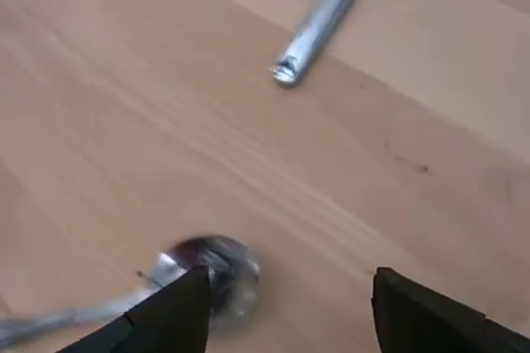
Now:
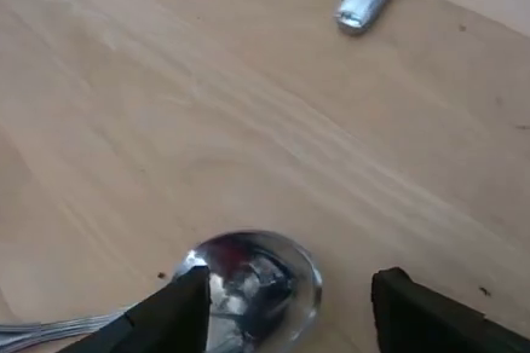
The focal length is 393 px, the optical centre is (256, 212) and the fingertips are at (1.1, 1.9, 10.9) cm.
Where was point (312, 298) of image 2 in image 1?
[252, 283]
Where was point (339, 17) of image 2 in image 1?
[276, 72]
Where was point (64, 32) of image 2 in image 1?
[52, 70]
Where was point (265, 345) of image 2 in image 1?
[220, 320]
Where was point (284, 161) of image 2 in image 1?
[234, 182]
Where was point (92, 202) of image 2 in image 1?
[78, 215]
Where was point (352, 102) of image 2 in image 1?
[285, 137]
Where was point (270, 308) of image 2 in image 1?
[223, 292]
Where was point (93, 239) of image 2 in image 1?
[80, 246]
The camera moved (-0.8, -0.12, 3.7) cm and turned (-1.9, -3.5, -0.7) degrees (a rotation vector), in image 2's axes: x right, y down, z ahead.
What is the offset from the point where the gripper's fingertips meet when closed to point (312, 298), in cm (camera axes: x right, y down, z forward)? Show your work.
Same point in image 1: (252, 283)
Lens distortion: small
Without the rotation = (252, 283) rotated by (1.9, 3.5, 0.7) degrees = (275, 270)
Parallax in x = 275 - 312 = -37 px
Pixels from centre = 275 - 256 = 19 px
Depth = (focal length × move right - pixels from centre × move ahead) / parallax = (393 × (-0.8) - 19 × 3.7) / (-37) = (-314.4 - 70.3) / (-37) = -384.7 / (-37) = 10.4 cm
Right of the camera = (x - centre x) × depth / focal length = (312 - 256) × 10.4 / 393 = 1.5 cm
Down from the camera = (y - centre y) × depth / focal length = (298 - 212) × 10.4 / 393 = 2.3 cm
From the fingertips = (right, down, depth) - fingertips = (1.5, 2.3, 10.4) - (1.1, 1.9, 10.9) = (0.4, 0.4, -0.5) cm
If I closed now, would that point be between the fingertips? yes
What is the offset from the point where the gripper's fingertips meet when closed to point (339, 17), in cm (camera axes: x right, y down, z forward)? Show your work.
Same point in image 1: (276, 72)
Lens distortion: small
Without the rotation = (276, 72) rotated by (1.9, 3.5, 0.7) degrees = (302, 57)
Parallax in y = 57 - 17 = 40 px
Pixels from centre = 57 - 212 = -155 px
Depth = (focal length × move down - pixels from centre × move ahead) / parallax = (393 × (-0.12) - (-155) × 3.7) / 40 = (-47.16 - (-573.5)) / 40 = 526.34 / 40 = 13.2 cm
Right of the camera = (x - centre x) × depth / focal length = (339 - 256) × 13.2 / 393 = 2.8 cm
Down from the camera = (y - centre y) × depth / focal length = (17 - 212) × 13.2 / 393 = -6.5 cm
From the fingertips = (right, down, depth) - fingertips = (2.8, -6.5, 13.2) - (1.1, 1.9, 10.9) = (1.7, -8.4, 2.3) cm
If I closed now, would that point be between the fingertips? no
